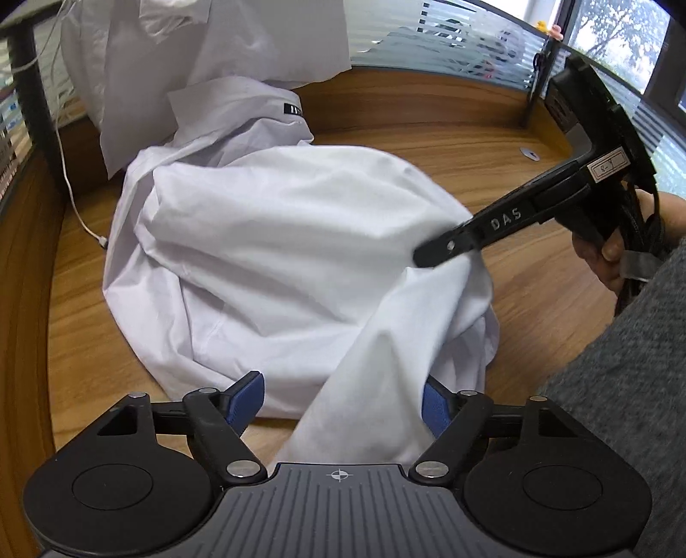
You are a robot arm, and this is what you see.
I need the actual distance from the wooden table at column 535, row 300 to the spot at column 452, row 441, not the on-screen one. That's roughly 381 mm.
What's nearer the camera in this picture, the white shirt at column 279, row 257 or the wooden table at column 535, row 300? The white shirt is the nearer one.
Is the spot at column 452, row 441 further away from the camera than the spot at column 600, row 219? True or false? false
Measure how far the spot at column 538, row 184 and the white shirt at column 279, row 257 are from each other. Straight line: 182 mm.
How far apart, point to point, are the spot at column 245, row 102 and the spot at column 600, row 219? They're about 345 mm apart.
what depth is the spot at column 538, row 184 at Estimated at 160 mm.
